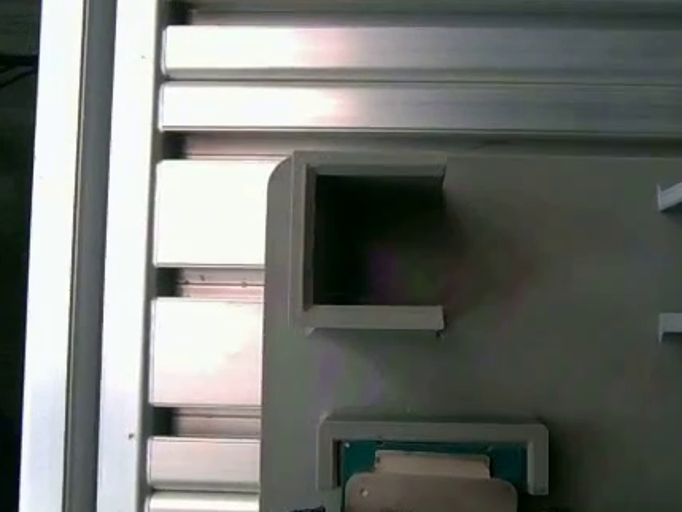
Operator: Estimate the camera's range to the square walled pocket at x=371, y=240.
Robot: 17.4 cm
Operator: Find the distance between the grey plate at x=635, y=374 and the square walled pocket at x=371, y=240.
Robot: 8.0 cm
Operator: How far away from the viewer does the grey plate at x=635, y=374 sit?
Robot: 16.3 cm
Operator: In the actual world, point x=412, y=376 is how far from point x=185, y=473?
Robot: 7.1 cm
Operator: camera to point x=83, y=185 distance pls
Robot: 19.2 cm
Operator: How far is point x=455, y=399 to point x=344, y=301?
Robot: 4.0 cm
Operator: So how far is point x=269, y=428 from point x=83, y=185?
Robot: 9.0 cm
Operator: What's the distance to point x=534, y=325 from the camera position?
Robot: 16.7 cm
